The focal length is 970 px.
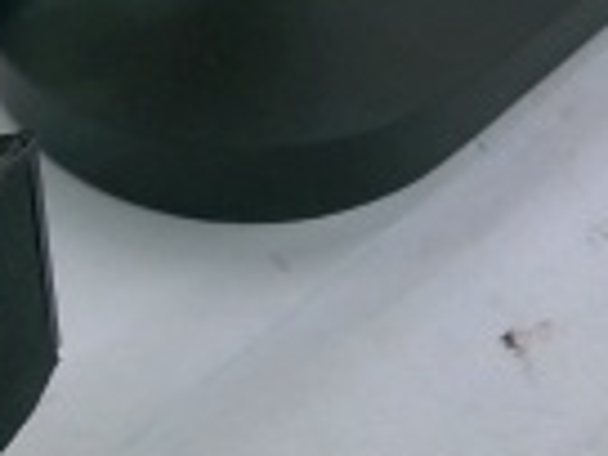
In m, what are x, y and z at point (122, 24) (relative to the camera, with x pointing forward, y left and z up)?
(0.274, 0.050, 0.058)

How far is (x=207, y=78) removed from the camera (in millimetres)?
264

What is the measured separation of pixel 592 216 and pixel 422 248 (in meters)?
0.05

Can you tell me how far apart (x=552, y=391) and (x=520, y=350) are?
0.01 meters

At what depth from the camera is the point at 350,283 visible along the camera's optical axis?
0.760 feet

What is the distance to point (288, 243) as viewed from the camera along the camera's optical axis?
0.780ft

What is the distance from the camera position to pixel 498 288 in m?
0.23

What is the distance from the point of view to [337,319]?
0.744ft

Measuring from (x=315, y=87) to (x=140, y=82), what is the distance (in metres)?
0.05

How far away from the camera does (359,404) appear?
21.5 cm

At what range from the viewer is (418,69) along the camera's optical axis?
27.0cm

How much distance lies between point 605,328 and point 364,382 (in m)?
0.06

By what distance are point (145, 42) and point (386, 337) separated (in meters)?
0.11

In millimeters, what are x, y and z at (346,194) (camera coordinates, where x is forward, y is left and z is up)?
(238, -11, 9)

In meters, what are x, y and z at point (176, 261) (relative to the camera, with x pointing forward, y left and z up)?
(0.234, 0.029, -0.007)

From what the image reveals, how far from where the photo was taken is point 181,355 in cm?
22.0

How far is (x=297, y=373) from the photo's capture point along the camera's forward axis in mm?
219
